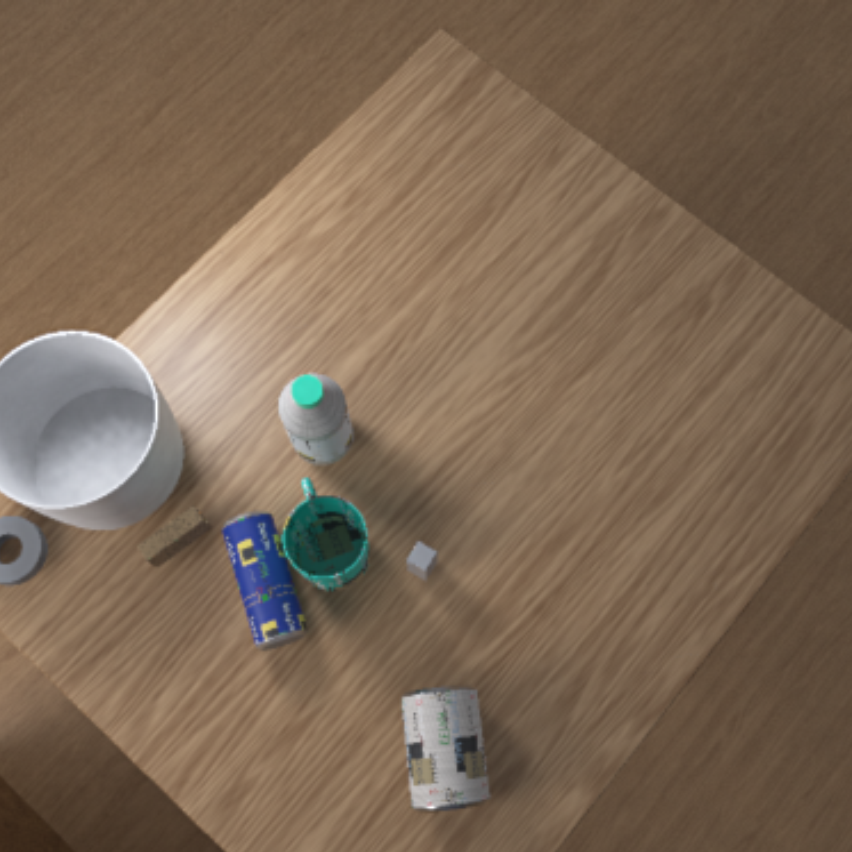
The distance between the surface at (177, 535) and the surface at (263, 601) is 4.6 in.
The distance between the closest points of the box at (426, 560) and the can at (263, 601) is 4.5 in.
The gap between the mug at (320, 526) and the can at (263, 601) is 0.4 in.
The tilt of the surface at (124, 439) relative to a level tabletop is 0°.
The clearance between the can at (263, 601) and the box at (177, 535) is 0.7 in.
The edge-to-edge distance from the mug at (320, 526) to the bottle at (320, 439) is 1.2 in.
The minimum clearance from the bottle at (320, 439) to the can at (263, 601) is 2.8 in.
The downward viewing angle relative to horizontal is 73°.
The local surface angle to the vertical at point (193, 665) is 90°.
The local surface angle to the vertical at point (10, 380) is 1°.
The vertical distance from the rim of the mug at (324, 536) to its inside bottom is 3.9 in.
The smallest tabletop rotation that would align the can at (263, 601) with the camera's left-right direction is 71°.
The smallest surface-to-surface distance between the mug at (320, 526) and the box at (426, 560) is 1.6 in.
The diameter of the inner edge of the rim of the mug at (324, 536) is 3.0 in.
